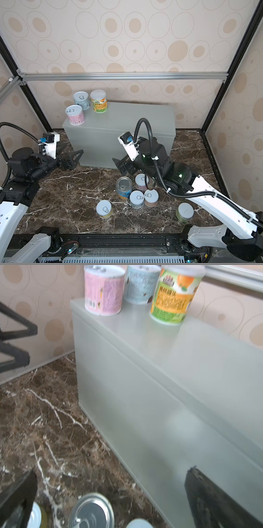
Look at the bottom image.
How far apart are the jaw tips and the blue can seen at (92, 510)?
around 271 millimeters
